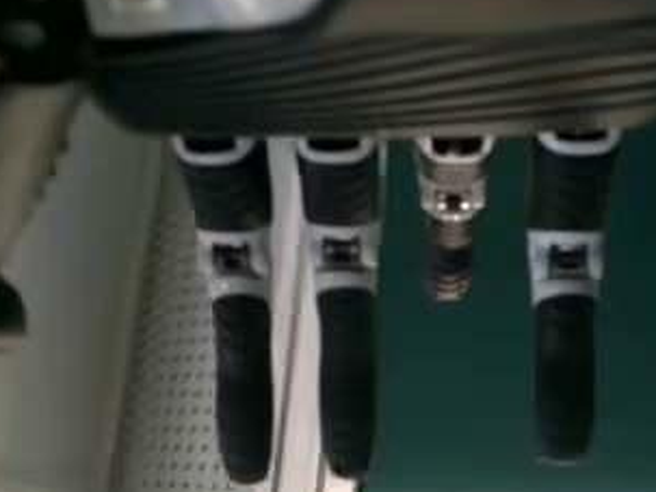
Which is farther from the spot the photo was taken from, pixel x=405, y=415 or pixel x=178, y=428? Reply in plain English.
Looking at pixel x=405, y=415 and pixel x=178, y=428, the one further back is pixel x=178, y=428.

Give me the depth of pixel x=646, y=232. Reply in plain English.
Along the camera's viewing axis, pixel x=646, y=232 is 75.6 centimetres out.

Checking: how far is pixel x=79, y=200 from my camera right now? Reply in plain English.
Pixel x=79, y=200 is at a depth of 108.7 centimetres.

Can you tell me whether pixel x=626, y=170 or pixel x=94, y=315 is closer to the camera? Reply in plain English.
Comparing pixel x=626, y=170 with pixel x=94, y=315, the nearer to the camera is pixel x=626, y=170.

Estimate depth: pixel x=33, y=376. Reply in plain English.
Pixel x=33, y=376 appears at a camera distance of 97.9 centimetres.

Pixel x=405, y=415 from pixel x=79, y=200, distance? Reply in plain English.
Measured point to point, pixel x=405, y=415 and pixel x=79, y=200 are 54.4 centimetres apart.

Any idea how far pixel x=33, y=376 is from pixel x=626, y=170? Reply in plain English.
The estimated distance from pixel x=626, y=170 to pixel x=33, y=376 is 73.5 centimetres.

